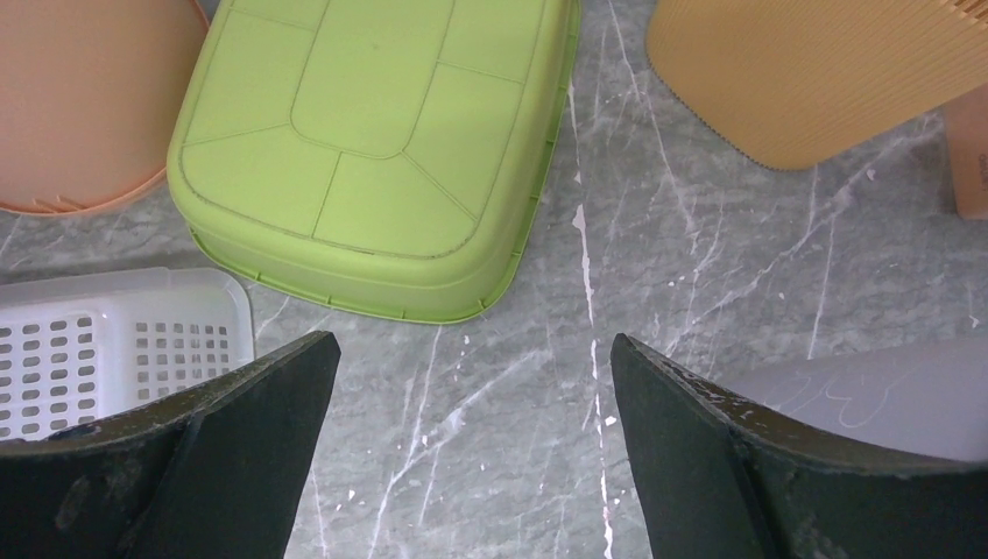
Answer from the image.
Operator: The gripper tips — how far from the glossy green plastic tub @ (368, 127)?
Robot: about 24.3 centimetres
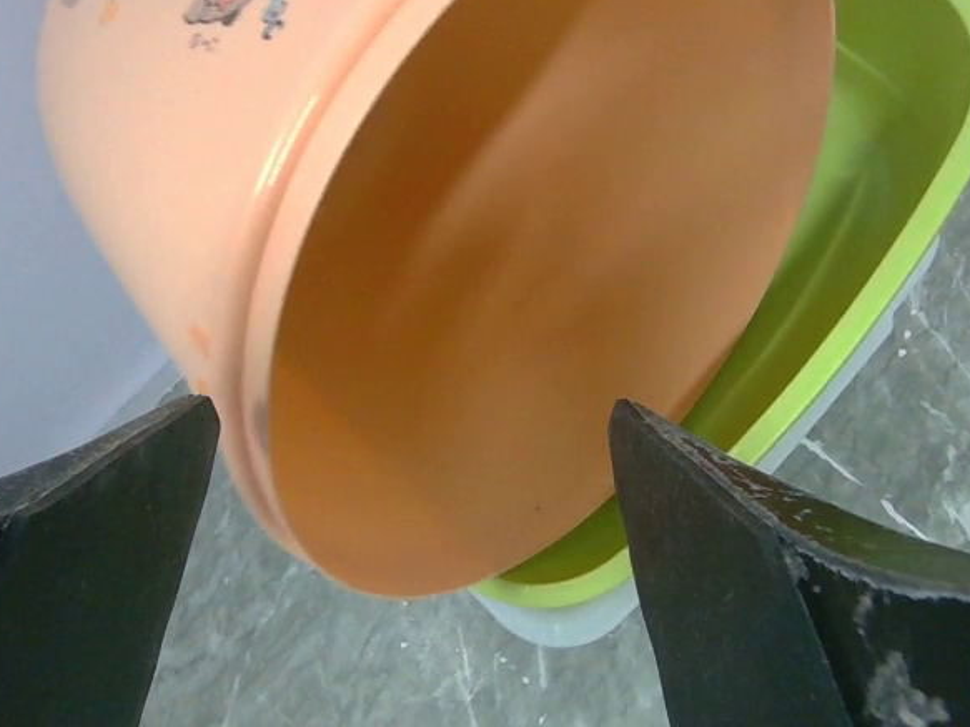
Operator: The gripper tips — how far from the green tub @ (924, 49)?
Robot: about 22.4 centimetres
